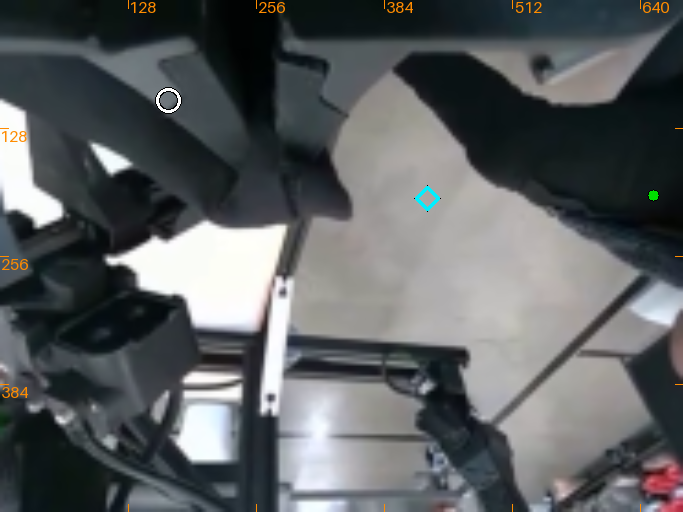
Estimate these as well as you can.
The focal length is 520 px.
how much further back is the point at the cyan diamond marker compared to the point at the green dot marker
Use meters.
0.88 m.
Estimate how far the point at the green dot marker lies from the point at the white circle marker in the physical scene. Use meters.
0.75 m.
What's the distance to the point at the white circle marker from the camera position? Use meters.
0.07 m.
